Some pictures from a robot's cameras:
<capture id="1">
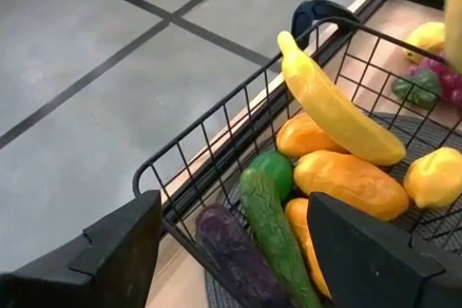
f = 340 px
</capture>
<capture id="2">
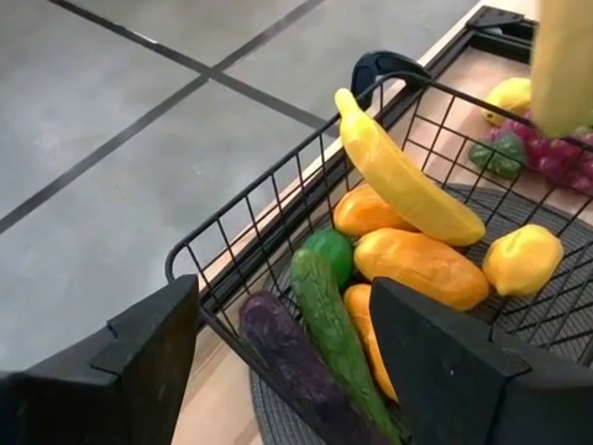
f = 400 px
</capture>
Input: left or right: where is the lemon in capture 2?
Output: Right
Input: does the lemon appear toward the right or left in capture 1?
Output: Right
